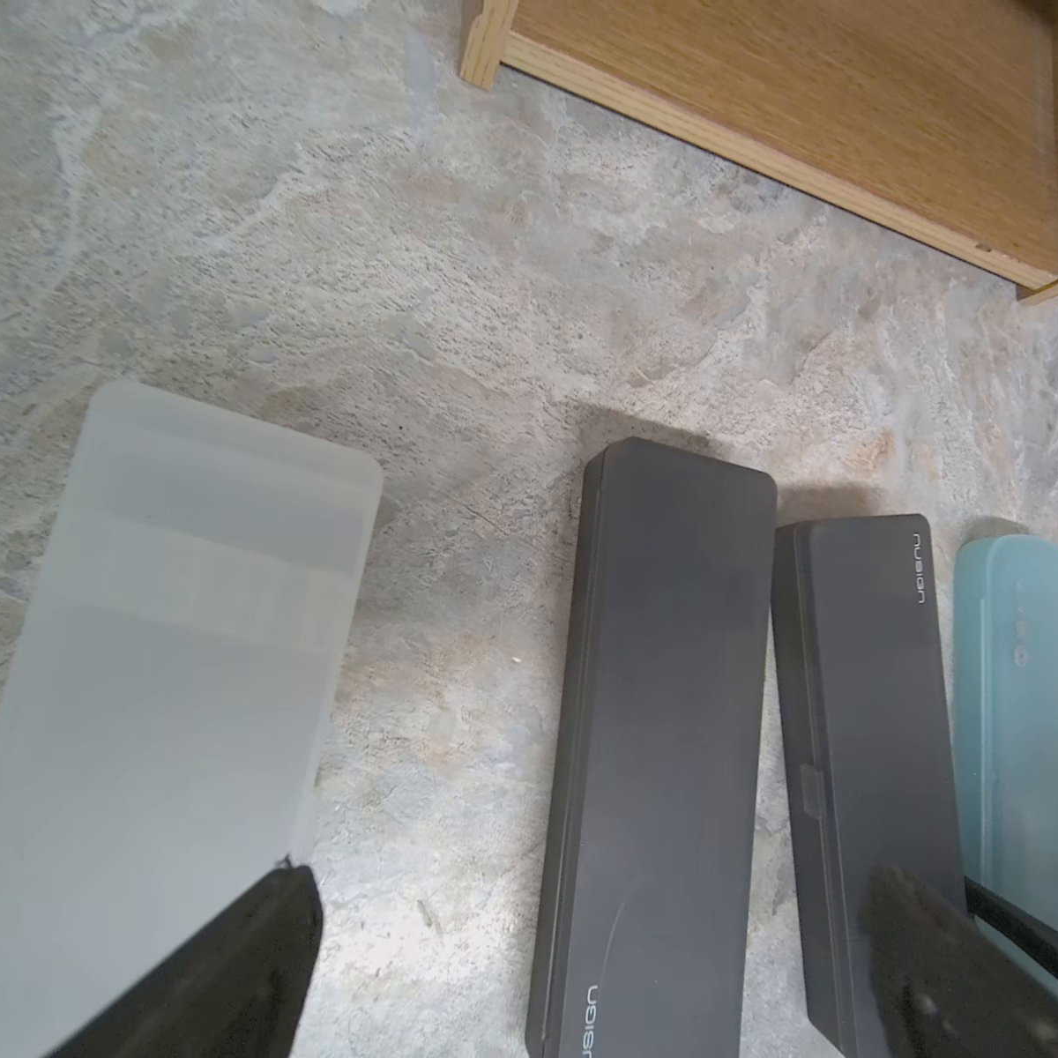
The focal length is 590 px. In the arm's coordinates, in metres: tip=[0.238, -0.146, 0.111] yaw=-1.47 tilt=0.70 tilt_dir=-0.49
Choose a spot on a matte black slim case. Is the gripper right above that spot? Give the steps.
Matte black slim case: pixel (654, 784)
Where the gripper would land: (462, 747)
Error right in the image: about 0.055 m
Error up in the image: about -0.011 m
Image right, in the arm's axes = (cos(yaw), sin(yaw)) = (cos(-1.47), sin(-1.47)) = (0.101, -0.995)
Image up, in the arm's axes = (-sin(yaw), cos(yaw)) = (0.995, 0.101)
Move = error right * image right + error up * image up = 0.055 * (0.101, -0.995) + (-0.011) * (0.995, 0.101) = (-0.005, -0.056) m
Target = tip + move = (0.238, -0.146) + (-0.005, -0.056) = (0.233, -0.202) m
Distance to move = sqrt((-0.005)^2 + (-0.056)^2) = 0.056 m
Lined up (within 0.02 m)? 0.056 >= 0.02, so no
